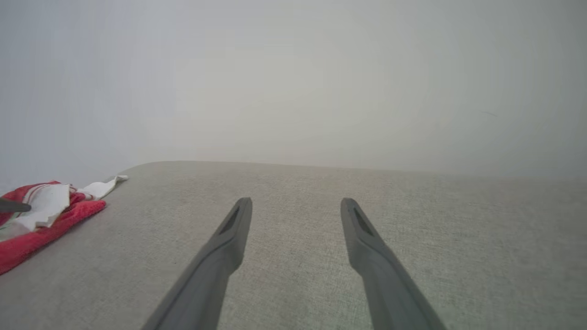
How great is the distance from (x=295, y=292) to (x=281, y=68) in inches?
13.53

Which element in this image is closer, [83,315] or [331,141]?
[83,315]

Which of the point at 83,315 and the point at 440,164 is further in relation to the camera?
the point at 440,164

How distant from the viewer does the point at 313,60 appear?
36.0 centimetres

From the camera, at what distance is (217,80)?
45.7 cm

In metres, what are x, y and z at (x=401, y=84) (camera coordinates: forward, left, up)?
(0.324, -0.157, 0.116)

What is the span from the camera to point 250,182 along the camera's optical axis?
31.5 cm

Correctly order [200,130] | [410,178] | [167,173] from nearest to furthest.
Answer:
1. [410,178]
2. [167,173]
3. [200,130]

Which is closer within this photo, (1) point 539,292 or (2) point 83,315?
(1) point 539,292

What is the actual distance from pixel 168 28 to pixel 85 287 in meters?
0.462

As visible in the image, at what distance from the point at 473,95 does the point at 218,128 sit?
18.48 inches

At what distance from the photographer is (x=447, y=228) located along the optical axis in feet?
0.614

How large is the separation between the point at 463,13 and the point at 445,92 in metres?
0.094

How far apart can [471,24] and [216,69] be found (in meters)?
0.410

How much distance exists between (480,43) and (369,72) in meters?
0.135

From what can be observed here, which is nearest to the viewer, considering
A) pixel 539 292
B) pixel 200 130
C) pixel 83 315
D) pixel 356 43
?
pixel 539 292

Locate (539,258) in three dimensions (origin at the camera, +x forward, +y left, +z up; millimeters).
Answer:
(148, -172, -65)

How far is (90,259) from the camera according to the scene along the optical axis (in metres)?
0.233

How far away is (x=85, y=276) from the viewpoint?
213mm

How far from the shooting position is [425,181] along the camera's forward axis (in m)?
0.251

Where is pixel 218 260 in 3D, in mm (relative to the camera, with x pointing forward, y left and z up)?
(68, 23, -29)

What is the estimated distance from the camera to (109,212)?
31.8 centimetres

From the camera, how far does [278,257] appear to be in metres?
0.192
